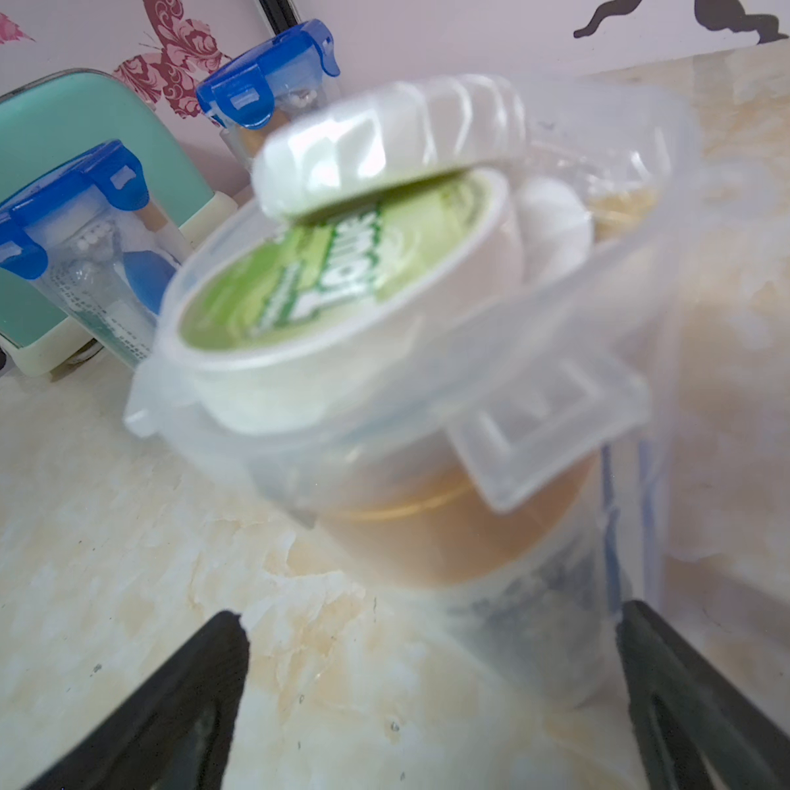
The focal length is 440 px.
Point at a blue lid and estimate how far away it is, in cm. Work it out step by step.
Pixel: (238, 91)
Edge pixels: (209, 116), (332, 40)
Size in the image = √((332 - 209)² + (116 - 40)²) = 145 px
Physical size ≈ 8.9 cm
Distance = focal length × physical size / size in the image = 440 × 8.9 / 145 = 27.0 cm
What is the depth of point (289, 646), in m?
0.181
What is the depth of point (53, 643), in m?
0.228
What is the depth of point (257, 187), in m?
0.072
